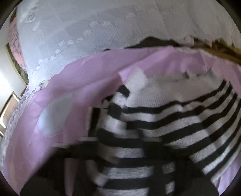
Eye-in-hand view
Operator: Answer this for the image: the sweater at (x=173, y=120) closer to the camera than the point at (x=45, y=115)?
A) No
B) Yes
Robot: B)
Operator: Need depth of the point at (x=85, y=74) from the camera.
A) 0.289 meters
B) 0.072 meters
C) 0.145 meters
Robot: A)
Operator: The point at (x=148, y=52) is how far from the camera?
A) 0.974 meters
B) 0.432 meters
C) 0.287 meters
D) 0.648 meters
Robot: C)
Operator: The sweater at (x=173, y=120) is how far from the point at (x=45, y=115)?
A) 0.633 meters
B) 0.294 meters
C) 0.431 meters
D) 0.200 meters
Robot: B)
